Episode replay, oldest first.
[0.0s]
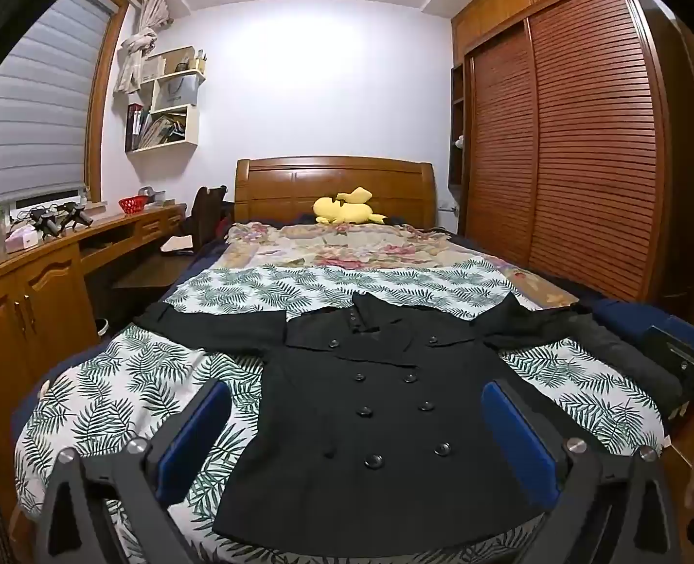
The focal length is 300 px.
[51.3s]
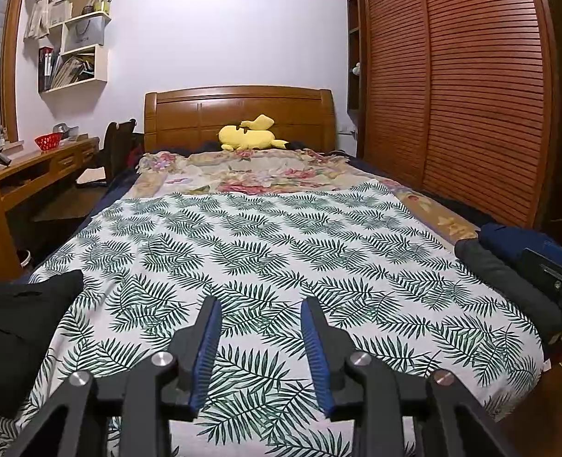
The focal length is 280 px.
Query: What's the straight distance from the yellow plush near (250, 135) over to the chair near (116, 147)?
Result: ~90.6 centimeters
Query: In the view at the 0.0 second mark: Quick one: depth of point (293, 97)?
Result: ~188.7 centimeters
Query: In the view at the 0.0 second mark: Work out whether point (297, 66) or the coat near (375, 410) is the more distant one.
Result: Point (297, 66)
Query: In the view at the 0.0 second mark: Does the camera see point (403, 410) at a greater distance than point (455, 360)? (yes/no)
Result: No
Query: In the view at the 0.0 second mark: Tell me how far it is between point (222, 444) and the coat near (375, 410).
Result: ~22.8 centimeters
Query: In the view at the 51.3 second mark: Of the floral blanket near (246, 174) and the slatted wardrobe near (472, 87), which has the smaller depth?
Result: The slatted wardrobe
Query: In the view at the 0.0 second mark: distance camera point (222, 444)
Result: ~32.8 centimeters
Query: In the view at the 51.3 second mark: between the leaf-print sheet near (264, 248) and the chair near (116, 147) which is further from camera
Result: The chair
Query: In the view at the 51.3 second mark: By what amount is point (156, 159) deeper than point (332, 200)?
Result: ~53.4 centimeters
